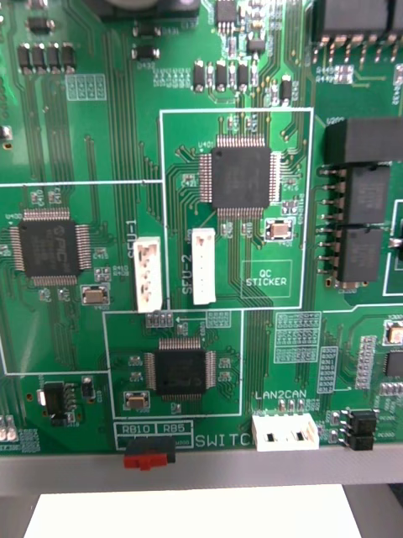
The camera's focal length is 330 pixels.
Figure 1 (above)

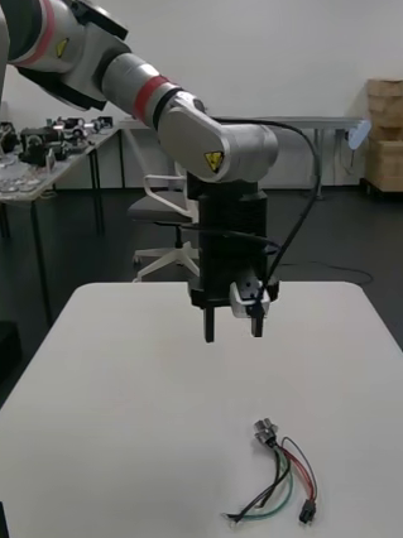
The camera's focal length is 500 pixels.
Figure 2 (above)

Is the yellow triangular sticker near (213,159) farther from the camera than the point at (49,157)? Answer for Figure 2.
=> No
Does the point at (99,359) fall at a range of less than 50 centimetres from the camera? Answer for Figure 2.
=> No
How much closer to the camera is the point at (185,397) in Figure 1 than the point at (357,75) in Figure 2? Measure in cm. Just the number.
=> 465.4
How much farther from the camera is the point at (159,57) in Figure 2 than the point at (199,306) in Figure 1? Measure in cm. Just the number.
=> 470.2
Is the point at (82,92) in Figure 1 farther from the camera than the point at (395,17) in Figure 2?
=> No
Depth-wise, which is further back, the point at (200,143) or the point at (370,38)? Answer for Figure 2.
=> point at (370,38)
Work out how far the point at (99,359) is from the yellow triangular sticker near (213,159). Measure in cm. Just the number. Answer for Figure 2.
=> 53.9
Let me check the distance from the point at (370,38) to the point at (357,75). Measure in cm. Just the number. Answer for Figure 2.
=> 35.0
